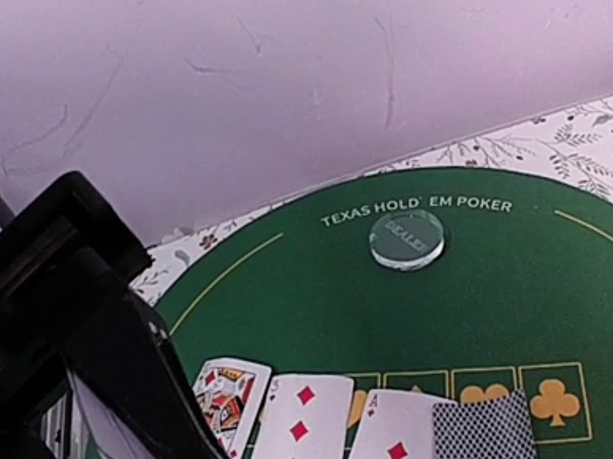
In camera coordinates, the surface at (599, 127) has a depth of 19.0 inches.
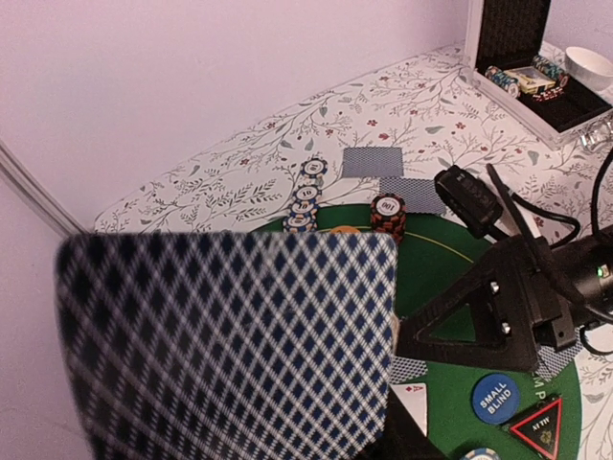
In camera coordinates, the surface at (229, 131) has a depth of 21.7 inches.
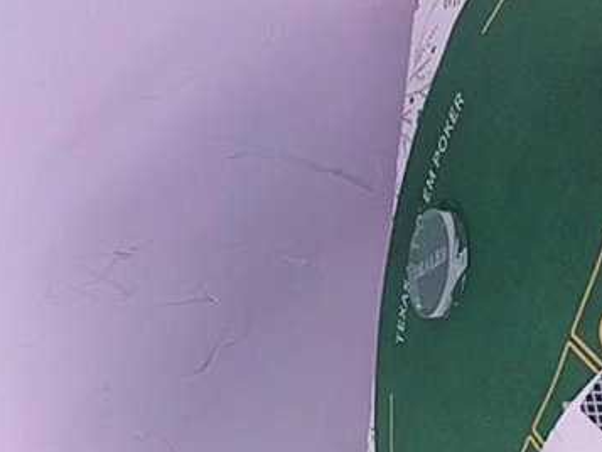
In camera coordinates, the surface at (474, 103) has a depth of 11.3 inches.
